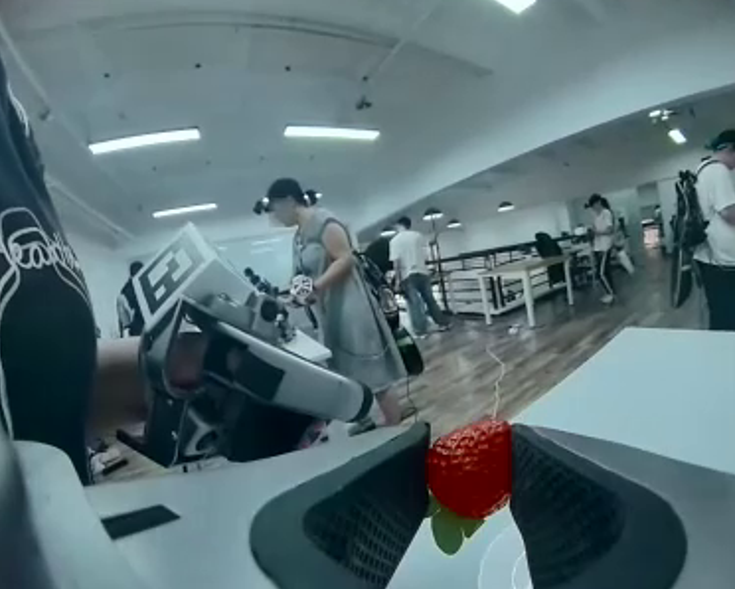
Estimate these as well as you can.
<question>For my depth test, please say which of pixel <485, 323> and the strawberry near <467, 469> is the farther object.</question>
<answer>pixel <485, 323></answer>
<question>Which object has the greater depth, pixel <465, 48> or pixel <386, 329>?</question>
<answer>pixel <465, 48></answer>
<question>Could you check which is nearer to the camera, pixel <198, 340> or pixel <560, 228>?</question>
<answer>pixel <198, 340></answer>
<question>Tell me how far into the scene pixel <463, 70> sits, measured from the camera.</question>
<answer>about 10.5 ft</answer>
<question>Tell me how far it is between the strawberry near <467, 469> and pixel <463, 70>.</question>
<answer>about 14.6 ft</answer>
